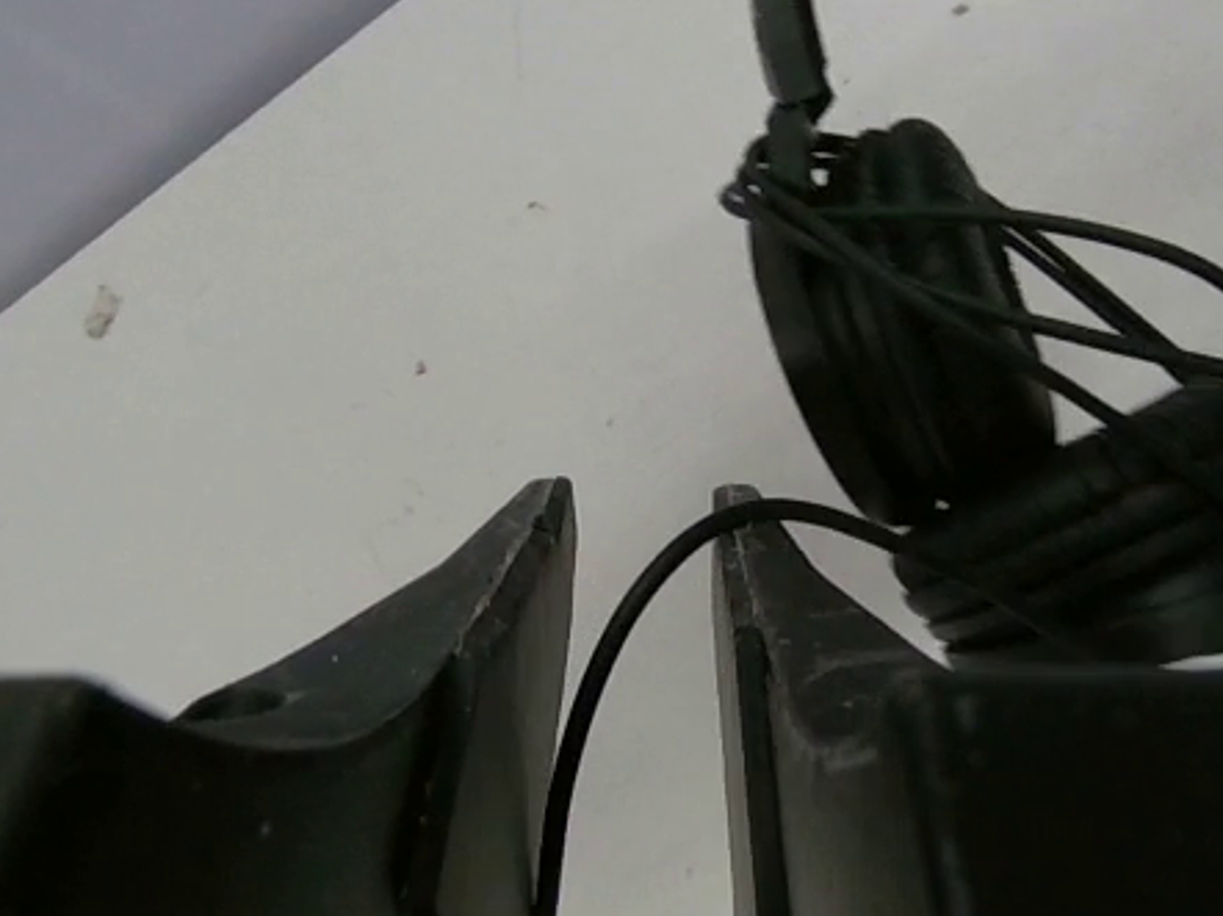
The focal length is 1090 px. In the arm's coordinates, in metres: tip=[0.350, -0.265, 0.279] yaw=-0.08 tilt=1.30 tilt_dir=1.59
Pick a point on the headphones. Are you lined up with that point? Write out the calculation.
Headphones: at (1182, 532)
Going straight down, the gripper lands at: (923, 708)
Gap right in the image ~ 0.071 m
Gap up in the image ~ -0.001 m
Image right, in the arm's axes = (cos(yaw), sin(yaw)) = (cos(-0.08), sin(-0.08)) = (0.997, -0.080)
Image up, in the arm's axes = (-sin(yaw), cos(yaw)) = (0.080, 0.997)
Move = gap right * image right + gap up * image up = 0.071 * (0.997, -0.080) + (-0.001) * (0.080, 0.997) = (0.071, -0.007) m
New position = tip + move = (0.350, -0.265) + (0.071, -0.007) = (0.421, -0.272) m
Length of the move = sqrt(0.071**2 + (-0.007)**2) = 0.071 m
Lined up (within 0.02 m)? 0.071 >= 0.02, so no
